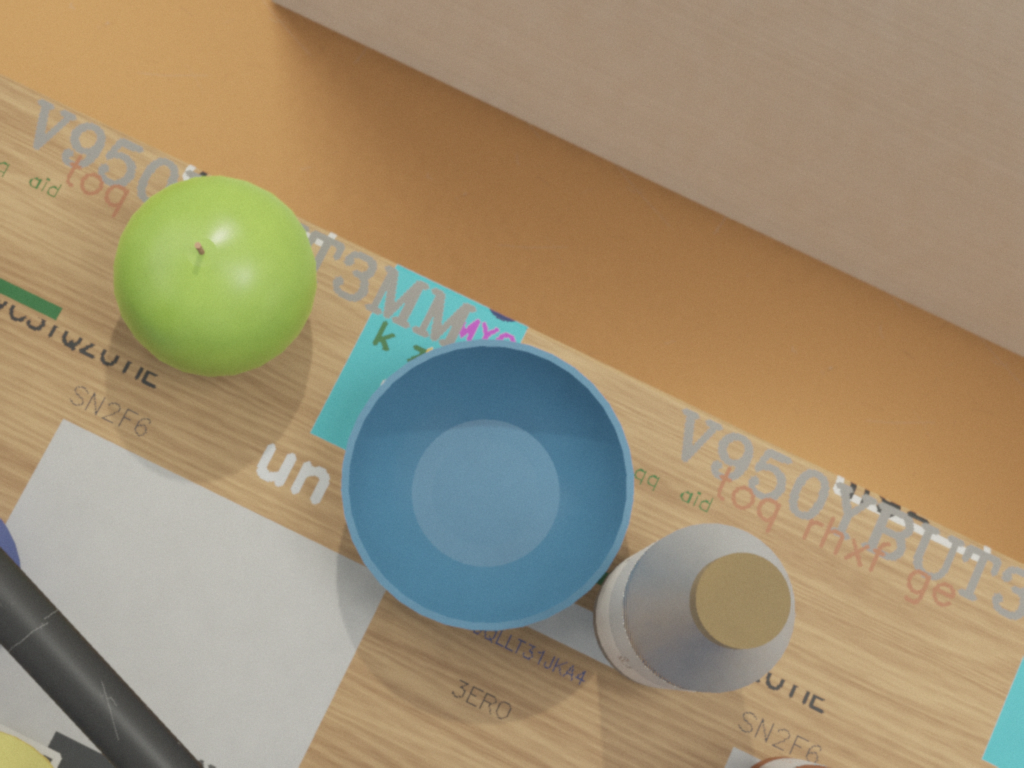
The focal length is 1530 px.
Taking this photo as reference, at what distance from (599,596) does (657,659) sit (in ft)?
0.398

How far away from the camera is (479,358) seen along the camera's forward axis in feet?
2.126

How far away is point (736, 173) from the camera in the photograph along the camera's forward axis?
129.8 centimetres

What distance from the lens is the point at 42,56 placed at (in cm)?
140.3

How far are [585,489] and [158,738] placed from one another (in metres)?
0.217

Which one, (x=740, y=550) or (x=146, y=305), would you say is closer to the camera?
(x=740, y=550)

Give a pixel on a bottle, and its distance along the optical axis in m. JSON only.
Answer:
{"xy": [696, 611], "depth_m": 0.478}

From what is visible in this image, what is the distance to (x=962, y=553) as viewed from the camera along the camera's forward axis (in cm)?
67.3

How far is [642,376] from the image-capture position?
137.2 centimetres

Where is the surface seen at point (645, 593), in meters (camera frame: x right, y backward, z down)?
(0.046, -0.524, 0.072)

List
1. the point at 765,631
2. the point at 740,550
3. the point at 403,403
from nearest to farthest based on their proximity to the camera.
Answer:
the point at 765,631 < the point at 740,550 < the point at 403,403

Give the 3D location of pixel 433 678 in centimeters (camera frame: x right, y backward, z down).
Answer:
(-3.4, -65.3, 12.6)

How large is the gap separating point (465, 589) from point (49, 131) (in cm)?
27.9

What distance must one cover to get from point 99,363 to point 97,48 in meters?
0.818

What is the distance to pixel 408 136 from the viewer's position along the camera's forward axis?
140.4 centimetres

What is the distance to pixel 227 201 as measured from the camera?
2.014 feet

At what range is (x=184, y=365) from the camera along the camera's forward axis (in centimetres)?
62.6

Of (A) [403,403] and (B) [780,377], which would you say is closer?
(A) [403,403]
